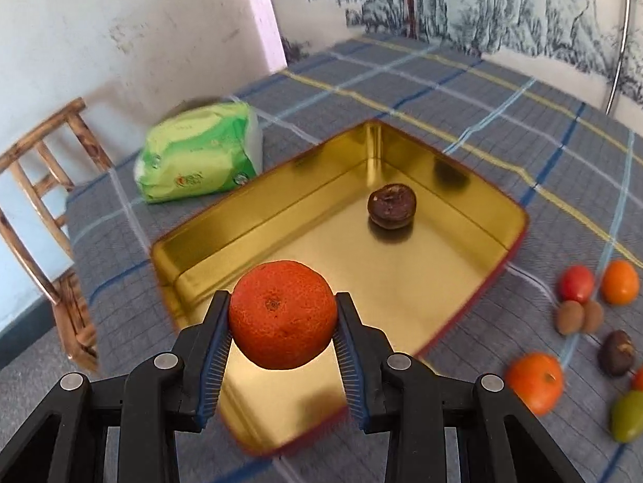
In OpenGL-style texture coordinates with v = 0 at the bottom of the image, which has the greater v, the orange fruit at x=283, y=306 or the green tissue pack? Answer: the green tissue pack
To drag the green tissue pack toward the centre of the photo, which way should it be pulled, right or left? Answer: right
To touch the dark brown fruit at x=390, y=207 and then the orange fruit at x=283, y=306, should the gripper travel to the left or right? Answer: left
If a robot asked for the leftmost of the green tissue pack and the dark brown fruit at x=390, y=207 picked the green tissue pack, did it make a mistake? Answer: no
